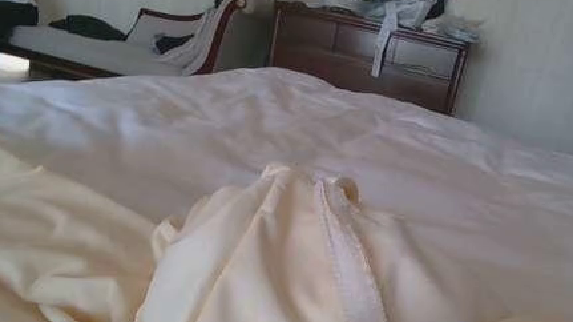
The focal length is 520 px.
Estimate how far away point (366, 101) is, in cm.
150.0
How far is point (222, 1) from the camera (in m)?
2.899
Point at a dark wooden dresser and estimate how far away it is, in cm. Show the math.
Pixel: (322, 43)
Edge pixels: (274, 32), (460, 79)
Span in the image = √((460 − 274)² + (79 − 32)²) = 192 px
Real span ≈ 114.2 cm
Depth = focal length × real span / span in the image = 520 × 114.2 / 192 = 309.3 cm
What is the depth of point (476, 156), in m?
1.086
